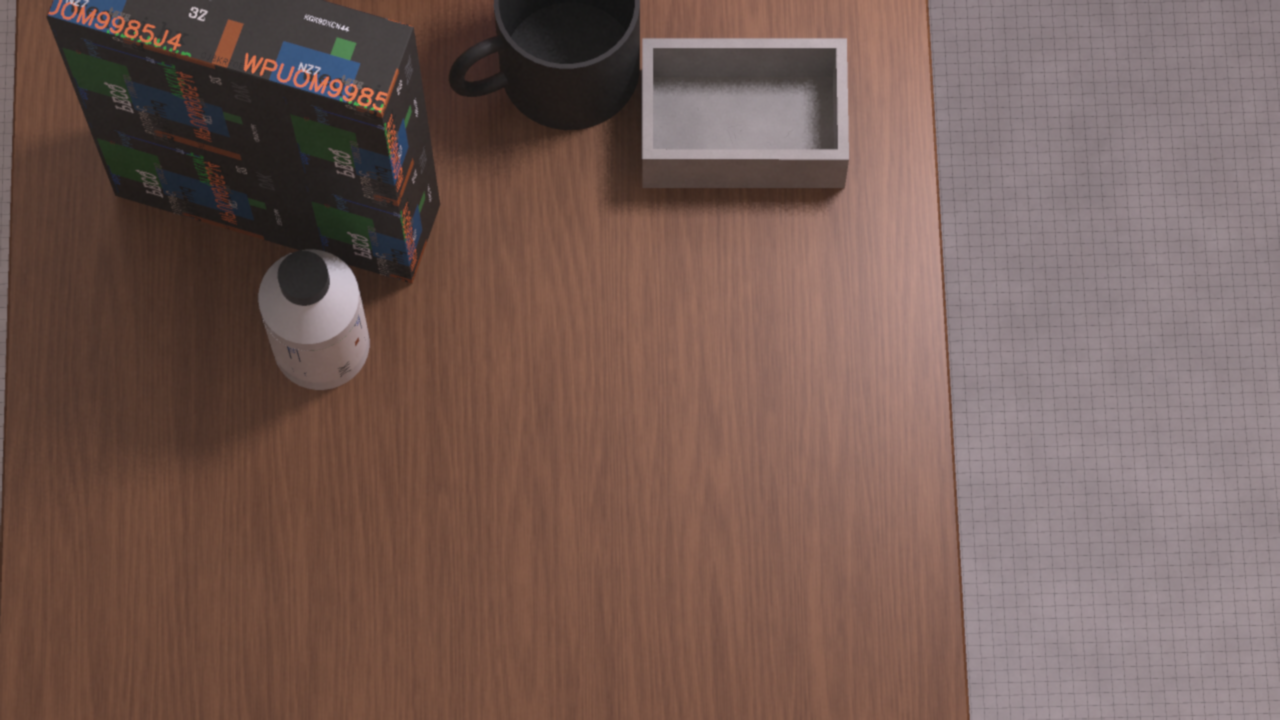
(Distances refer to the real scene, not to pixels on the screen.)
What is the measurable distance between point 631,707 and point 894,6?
0.490 metres

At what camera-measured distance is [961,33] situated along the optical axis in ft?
10.704

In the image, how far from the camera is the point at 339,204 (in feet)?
7.087

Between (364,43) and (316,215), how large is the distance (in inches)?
8.18

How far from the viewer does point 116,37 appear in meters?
2.012

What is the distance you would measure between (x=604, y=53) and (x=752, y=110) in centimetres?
13.4

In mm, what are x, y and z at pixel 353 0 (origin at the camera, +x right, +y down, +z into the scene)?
(-184, -231, 2321)

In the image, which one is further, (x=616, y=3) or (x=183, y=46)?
(x=616, y=3)

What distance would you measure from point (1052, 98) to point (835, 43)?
101.5 centimetres

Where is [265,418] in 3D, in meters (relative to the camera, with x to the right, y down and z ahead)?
(-0.231, 0.036, 2.232)

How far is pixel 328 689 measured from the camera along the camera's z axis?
217.7 centimetres

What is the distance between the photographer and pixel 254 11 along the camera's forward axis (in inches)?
79.36

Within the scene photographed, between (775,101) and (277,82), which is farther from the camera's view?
(775,101)

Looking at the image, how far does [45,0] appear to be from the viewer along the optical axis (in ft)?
7.617

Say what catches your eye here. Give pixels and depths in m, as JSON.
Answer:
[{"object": "box", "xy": [261, 119], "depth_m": 2.064}, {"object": "bottle", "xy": [314, 319], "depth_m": 2.144}]

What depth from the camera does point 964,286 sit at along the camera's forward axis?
10.451 feet

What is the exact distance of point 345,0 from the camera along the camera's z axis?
91.40 inches
